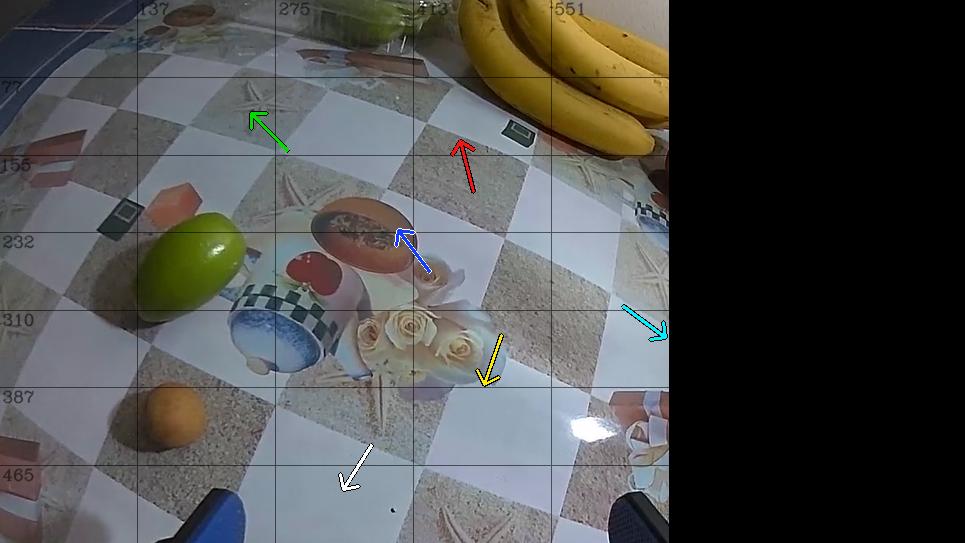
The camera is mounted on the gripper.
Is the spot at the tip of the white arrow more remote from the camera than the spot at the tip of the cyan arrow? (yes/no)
no
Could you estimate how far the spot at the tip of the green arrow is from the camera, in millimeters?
around 265 mm
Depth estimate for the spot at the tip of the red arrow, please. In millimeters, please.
around 255 mm
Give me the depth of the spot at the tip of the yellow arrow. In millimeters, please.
around 183 mm
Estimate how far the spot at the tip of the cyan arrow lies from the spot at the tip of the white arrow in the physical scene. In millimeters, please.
around 195 mm
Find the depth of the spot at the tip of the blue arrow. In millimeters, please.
around 222 mm
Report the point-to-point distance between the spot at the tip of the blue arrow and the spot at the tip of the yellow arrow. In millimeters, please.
around 88 mm
